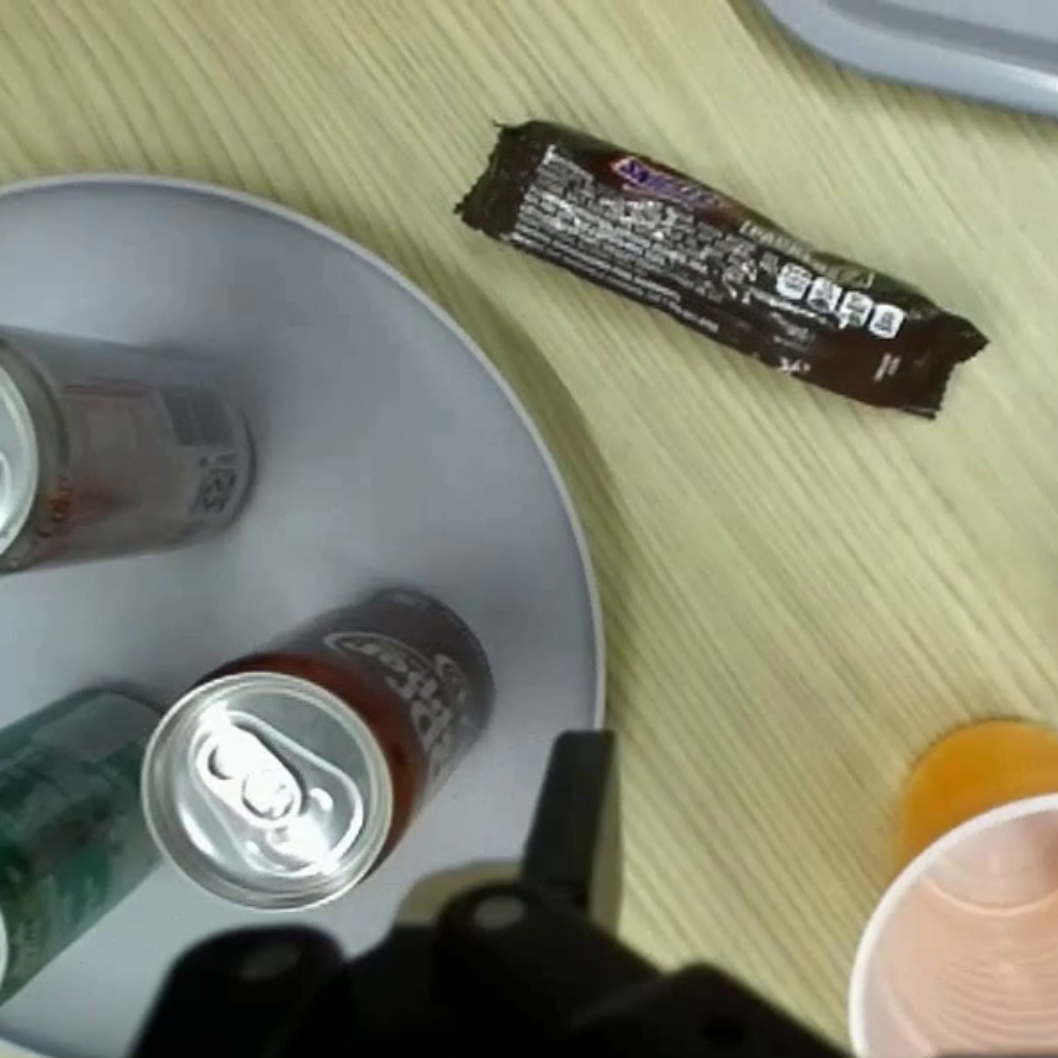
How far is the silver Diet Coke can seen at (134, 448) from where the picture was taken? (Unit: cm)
Close to 30.5 cm.
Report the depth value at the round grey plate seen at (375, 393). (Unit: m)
0.364 m from the camera.
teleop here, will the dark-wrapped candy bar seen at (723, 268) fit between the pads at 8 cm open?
Yep.
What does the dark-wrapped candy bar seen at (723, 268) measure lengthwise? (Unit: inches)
It's 5.2 in long.
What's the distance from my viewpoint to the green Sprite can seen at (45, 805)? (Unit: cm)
Roughly 31.2 cm from the viewpoint.
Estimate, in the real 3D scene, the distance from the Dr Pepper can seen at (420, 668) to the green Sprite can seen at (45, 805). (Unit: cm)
Roughly 9.4 cm in a straight line.
